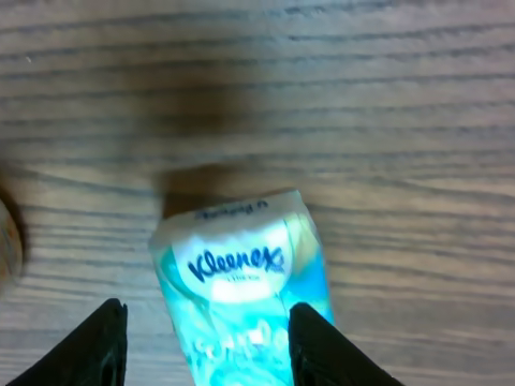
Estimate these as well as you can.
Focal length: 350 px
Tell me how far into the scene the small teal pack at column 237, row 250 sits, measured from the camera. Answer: roughly 106 mm
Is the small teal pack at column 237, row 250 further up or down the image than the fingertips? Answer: up
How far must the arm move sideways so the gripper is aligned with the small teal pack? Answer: right: 6 mm
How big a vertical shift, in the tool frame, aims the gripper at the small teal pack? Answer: up: 10 mm
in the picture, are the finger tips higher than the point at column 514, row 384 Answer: yes
